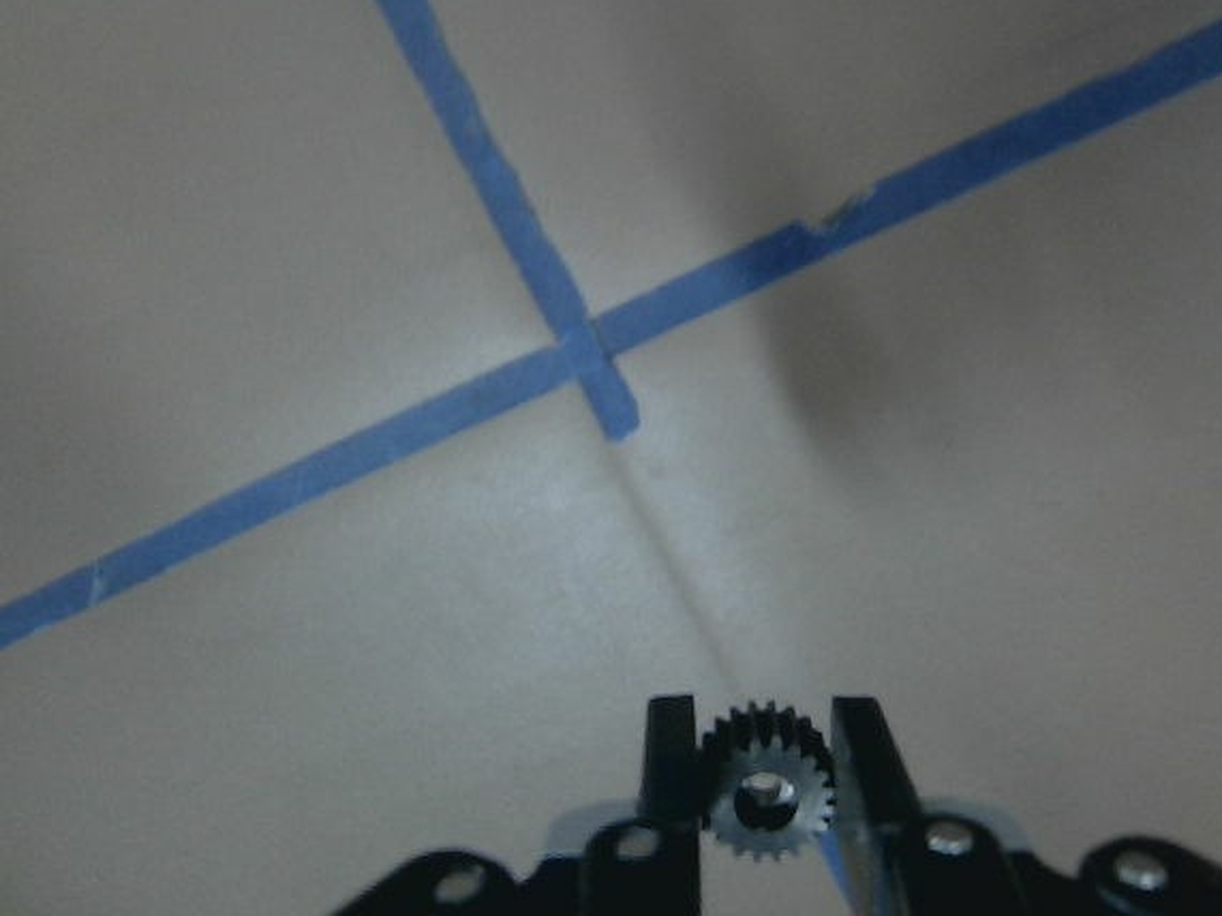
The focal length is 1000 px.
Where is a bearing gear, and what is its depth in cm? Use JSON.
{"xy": [767, 760], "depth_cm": 13.8}
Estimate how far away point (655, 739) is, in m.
0.140
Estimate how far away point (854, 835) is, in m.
0.120
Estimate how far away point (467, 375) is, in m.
0.225
